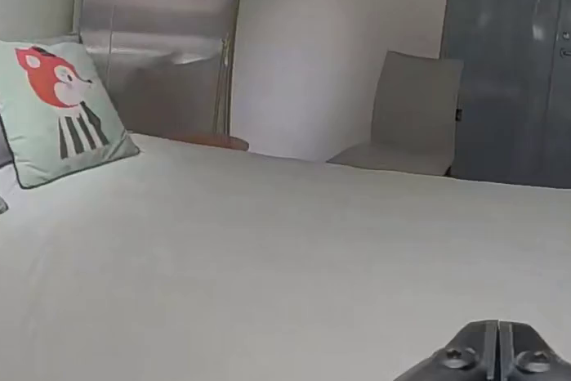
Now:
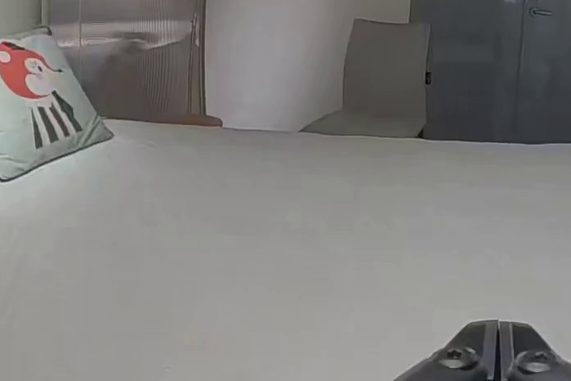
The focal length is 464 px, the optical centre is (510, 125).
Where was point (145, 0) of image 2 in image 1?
[178, 16]
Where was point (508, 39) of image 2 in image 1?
[537, 79]
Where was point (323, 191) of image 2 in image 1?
[356, 228]
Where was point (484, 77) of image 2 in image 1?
[511, 115]
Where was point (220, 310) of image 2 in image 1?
[255, 348]
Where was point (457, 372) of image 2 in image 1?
on the gripper
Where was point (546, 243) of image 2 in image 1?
out of view
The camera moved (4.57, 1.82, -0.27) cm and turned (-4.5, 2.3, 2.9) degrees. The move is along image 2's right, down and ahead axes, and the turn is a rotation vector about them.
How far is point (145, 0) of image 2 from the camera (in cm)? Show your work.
Same point in image 1: (178, 16)
Lens distortion: too large to triangulate
Estimated depth ≈ 186.8 cm
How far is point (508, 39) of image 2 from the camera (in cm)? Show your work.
Same point in image 1: (537, 79)
Lens distortion: small
With the camera's turn undone = (537, 79) rotated by (4.5, -2.3, -2.9) degrees = (515, 41)
Shift in x = 515 - 508 = 7 px, too small to triangulate
Estimated depth ≈ 291.2 cm
